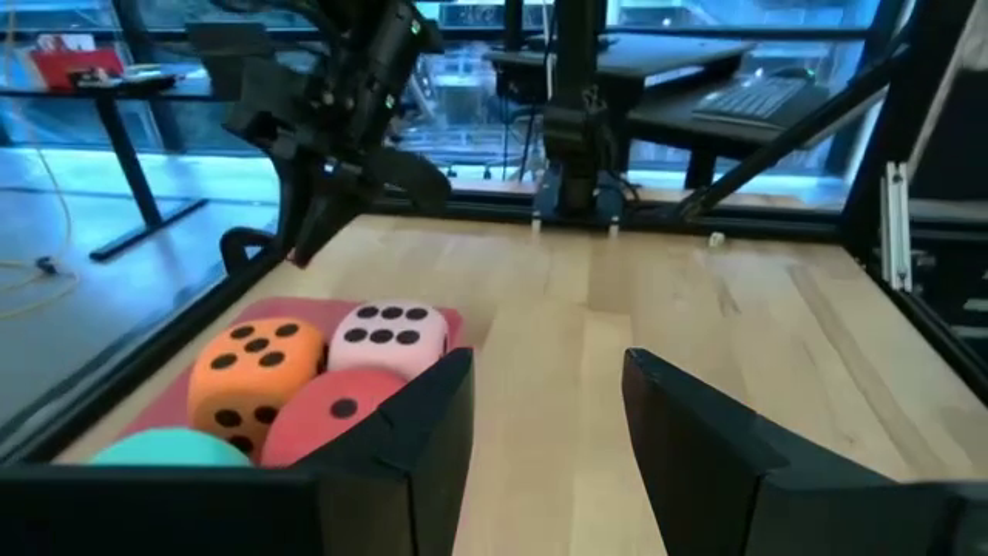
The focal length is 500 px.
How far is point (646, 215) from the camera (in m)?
0.68
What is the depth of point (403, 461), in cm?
6.0
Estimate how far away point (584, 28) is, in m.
0.56
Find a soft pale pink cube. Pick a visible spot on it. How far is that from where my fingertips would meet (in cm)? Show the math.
Where the fingertips would meet: pixel (544, 370), depth ≈ 11.0 cm
Soft pale pink cube: pixel (392, 332), depth ≈ 35.4 cm
Ahead = object depth - fingertip depth = 35.4 - 11.0 = 24.4 cm
Right of the fingertips ≈ -8.5 cm
Down from the fingertips ≈ 1.6 cm
Total distance = √(ahead² + right² + down²) = √(24.4² + (-8.5)² + 1.6²) = 25.9 cm
